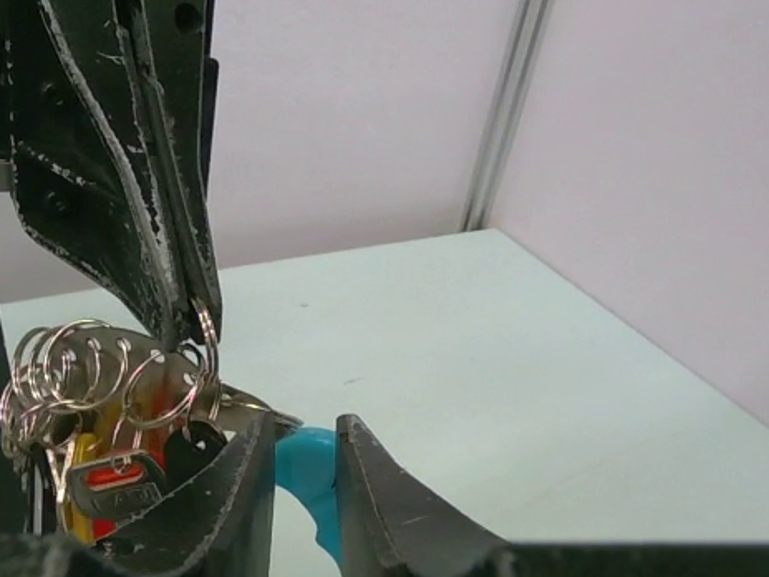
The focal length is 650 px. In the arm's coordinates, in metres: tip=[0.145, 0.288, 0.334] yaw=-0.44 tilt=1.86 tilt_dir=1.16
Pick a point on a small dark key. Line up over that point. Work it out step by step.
Small dark key: pixel (193, 456)
Spot straight below the gripper: (304, 427)
Error right in the image ≈ -0.028 m
Error up in the image ≈ 0.017 m (measured in the arm's xy plane; from this camera angle, the point appears below the landing spot)
Image right, in the arm's axes = (cos(yaw), sin(yaw)) = (cos(-0.44), sin(-0.44)) = (0.905, -0.426)
Image up, in the arm's axes = (-sin(yaw), cos(yaw)) = (0.426, 0.905)
Move = error right × image right + error up × image up = -0.028 × (0.905, -0.426) + 0.017 × (0.426, 0.905) = (-0.018, 0.027) m
Goal = tip + move = (0.145, 0.288) + (-0.018, 0.027) = (0.127, 0.315) m
Length of the move = √((-0.018)² + 0.027²) = 0.032 m
Lined up before the move (within 0.02 m)? 0.032 ≥ 0.02, so no
